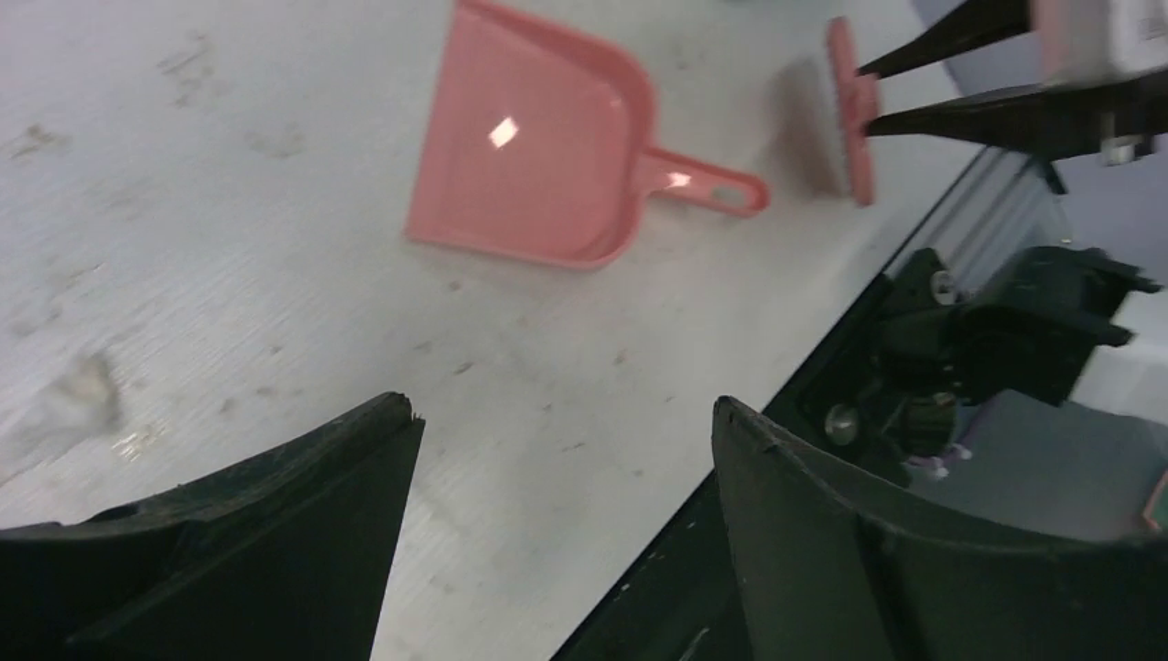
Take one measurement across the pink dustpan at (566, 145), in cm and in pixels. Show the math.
Real size ~ 20.3 cm
Edge pixels: (430, 116), (767, 189)
Apparent size = sqrt((767 - 430)**2 + (189 - 116)**2) = 345 px
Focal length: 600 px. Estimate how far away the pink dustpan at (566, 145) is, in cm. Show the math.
Depth = focal length * real size / apparent size = 600 * 20.3 / 345 = 35.3 cm
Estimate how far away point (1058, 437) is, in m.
0.559
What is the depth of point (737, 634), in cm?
38.4
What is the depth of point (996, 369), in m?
0.361
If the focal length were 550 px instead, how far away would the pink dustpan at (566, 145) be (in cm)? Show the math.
Depth = focal length * real size / apparent size = 550 * 20.3 / 345 = 32.4 cm
